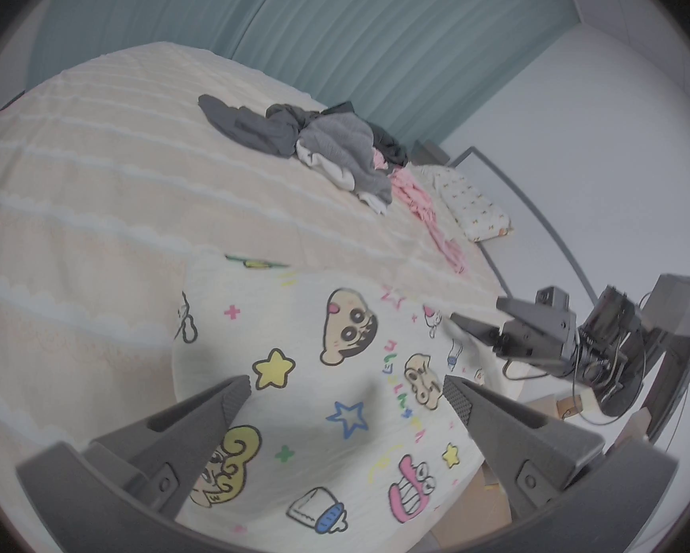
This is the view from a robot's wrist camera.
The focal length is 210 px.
(1) Find the depth of the spot at pixel (323, 341). (Unit: cm) Roughly is fine.
Solution: The range from the camera to the spot at pixel (323, 341) is 12 centimetres.
(2) Please tell me the depth of the spot at pixel (301, 375) as seen from the camera. (Unit: cm) Roughly is fine.
Solution: The spot at pixel (301, 375) appears at a camera distance of 10 centimetres.
(3) Which one is deeper in the image, the spot at pixel (370, 187) or the spot at pixel (289, 353)?
Solution: Ranking the spot at pixel (289, 353) and the spot at pixel (370, 187) by depth, the farther comes out as the spot at pixel (370, 187).
(4) Depth to the spot at pixel (486, 227), please. (Unit: cm) Roughly is fine.
Solution: From where the picture was taken, the spot at pixel (486, 227) is about 101 centimetres away.
(5) What's the range from the camera to the spot at pixel (267, 125) in cm? Roughly is fine.
Solution: From the lens, the spot at pixel (267, 125) is about 27 centimetres away.
(6) does the spot at pixel (252, 346) sit further than 4 centimetres away from the lens
(Y/N)
Solution: Y
(7) What is the true 3D distance from the spot at pixel (486, 227) to the spot at pixel (289, 353) in cm? Roughly is fine.
Solution: Measured point to point, the spot at pixel (486, 227) and the spot at pixel (289, 353) are 128 centimetres apart.
(8) How far is the spot at pixel (301, 375) to the spot at pixel (323, 341) in cm? Roughly is fine.
Solution: The estimated distance from the spot at pixel (323, 341) to the spot at pixel (301, 375) is 2 centimetres.
